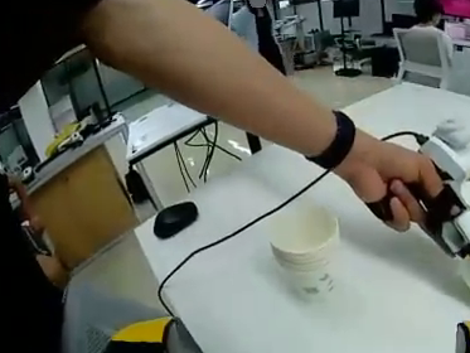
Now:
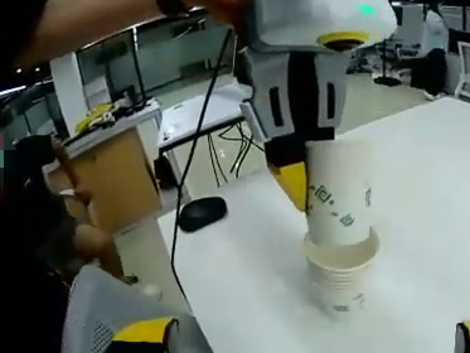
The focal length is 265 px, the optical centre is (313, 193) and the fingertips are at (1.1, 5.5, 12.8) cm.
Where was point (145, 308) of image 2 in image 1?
[136, 313]
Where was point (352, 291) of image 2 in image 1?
[319, 272]
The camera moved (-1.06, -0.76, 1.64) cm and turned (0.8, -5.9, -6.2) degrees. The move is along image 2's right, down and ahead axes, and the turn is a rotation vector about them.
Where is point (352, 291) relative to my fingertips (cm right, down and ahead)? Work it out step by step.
In image 1: (319, 272)
Lens distortion: too large to triangulate
Depth by eye ≈ 24.9 cm
Right of the camera ≈ 3.8 cm
Down from the camera ≈ 9.8 cm
From the fingertips = (right, down, depth) - fingertips = (3.8, 9.8, 24.9) - (1.1, 5.5, 12.8) = (2.7, 4.3, 12.1) cm
Between the fingers? no
